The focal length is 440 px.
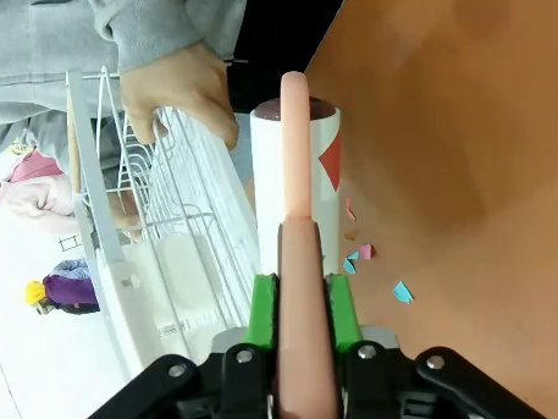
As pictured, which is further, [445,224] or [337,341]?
[445,224]

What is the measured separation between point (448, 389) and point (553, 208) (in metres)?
0.34

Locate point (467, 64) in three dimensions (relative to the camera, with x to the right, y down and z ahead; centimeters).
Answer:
(18.4, -14.3, 39.3)

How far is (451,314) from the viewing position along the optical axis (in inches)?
20.44

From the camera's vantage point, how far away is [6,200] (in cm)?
256.1

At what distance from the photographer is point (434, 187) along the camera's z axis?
485 millimetres

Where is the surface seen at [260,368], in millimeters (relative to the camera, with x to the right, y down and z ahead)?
(-5, 40, 108)

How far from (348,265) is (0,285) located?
18.979 feet

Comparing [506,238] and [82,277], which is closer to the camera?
[506,238]

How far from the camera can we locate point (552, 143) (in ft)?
1.12

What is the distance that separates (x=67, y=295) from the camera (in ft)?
12.58

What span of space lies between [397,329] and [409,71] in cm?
37.1

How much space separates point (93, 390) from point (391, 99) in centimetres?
545.8

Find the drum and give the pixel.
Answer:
(270, 189)

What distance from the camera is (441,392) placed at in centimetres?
9.8

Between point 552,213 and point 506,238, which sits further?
point 506,238

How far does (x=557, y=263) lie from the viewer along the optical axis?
37.1cm

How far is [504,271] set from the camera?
0.43 meters
